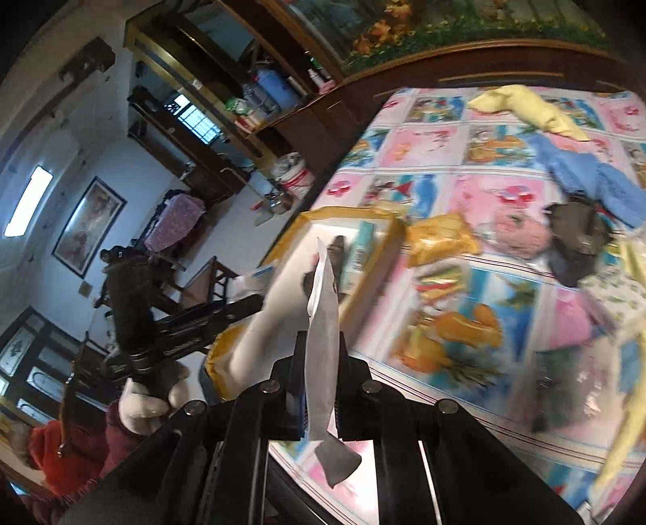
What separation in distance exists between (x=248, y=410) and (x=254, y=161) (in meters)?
2.572

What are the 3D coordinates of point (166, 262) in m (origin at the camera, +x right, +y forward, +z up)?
(-2.486, 3.471, 0.182)

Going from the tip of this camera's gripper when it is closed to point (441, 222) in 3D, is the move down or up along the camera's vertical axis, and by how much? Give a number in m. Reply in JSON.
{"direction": "up", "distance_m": 0.091}

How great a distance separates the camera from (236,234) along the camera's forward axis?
2.673 meters

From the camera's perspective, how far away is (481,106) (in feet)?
1.012

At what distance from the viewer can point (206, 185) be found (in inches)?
143.01

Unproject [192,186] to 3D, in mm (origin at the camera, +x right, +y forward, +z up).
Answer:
(-2281, 3850, 1561)

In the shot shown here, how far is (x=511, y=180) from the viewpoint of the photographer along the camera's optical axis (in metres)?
0.227

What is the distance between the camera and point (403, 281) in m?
0.263

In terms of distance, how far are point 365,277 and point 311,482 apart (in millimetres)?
225

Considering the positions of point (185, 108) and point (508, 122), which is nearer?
point (508, 122)

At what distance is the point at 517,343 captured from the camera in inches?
6.14

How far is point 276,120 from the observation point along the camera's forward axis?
1487 millimetres

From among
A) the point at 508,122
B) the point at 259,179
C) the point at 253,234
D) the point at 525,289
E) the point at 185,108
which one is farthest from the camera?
the point at 185,108

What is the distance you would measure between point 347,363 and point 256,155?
2467 millimetres

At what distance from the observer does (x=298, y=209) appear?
1.598 ft

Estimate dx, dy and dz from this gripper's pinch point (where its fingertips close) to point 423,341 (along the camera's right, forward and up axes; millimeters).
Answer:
(96, 85, -27)

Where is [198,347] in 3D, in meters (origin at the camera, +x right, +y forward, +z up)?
(-0.100, 0.180, -0.060)

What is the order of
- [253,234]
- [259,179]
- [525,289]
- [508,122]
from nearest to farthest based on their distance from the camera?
[525,289]
[508,122]
[253,234]
[259,179]

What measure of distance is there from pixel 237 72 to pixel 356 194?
2.136m

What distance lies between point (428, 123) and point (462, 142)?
0.367 feet

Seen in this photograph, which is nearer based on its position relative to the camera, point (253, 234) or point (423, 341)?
point (423, 341)

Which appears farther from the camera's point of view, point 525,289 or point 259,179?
point 259,179

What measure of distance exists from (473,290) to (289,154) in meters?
1.988

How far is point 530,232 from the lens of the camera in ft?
0.480

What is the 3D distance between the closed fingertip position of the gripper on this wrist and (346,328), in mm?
120

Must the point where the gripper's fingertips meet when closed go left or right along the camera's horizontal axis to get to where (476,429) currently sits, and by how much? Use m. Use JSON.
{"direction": "right", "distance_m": 0.046}
